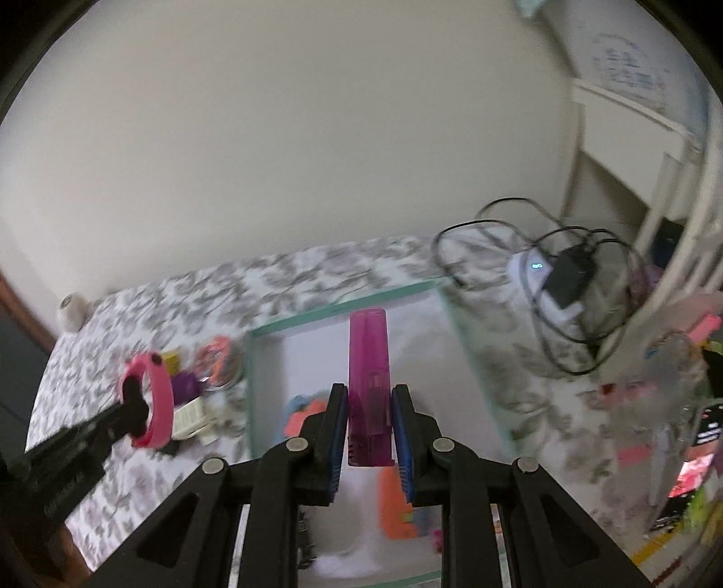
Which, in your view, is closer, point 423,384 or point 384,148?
point 423,384

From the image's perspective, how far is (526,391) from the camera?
9.88 inches

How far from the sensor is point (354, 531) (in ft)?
0.639

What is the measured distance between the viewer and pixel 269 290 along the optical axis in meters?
0.392

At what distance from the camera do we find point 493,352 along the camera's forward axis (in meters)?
0.284

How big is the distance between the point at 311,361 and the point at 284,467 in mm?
245

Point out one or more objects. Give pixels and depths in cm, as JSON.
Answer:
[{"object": "translucent magenta stick-shaped case", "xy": [368, 384], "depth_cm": 12.5}, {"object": "charger", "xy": [565, 276], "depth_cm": 24.3}]

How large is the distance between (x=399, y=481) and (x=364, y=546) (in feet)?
0.243

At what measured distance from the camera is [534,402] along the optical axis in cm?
24.1

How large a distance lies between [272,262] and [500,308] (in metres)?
0.349

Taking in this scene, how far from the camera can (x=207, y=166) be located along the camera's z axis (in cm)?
34.3

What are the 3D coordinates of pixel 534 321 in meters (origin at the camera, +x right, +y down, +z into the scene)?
(0.207, 0.003, 0.298)

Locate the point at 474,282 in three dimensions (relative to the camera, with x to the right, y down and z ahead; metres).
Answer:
(0.143, -0.048, 0.346)

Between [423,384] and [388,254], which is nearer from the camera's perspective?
[423,384]

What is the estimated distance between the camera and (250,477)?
66 millimetres

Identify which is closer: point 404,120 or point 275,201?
point 404,120

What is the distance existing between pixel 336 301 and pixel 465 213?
0.271 meters

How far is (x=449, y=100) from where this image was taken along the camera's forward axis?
0.282m
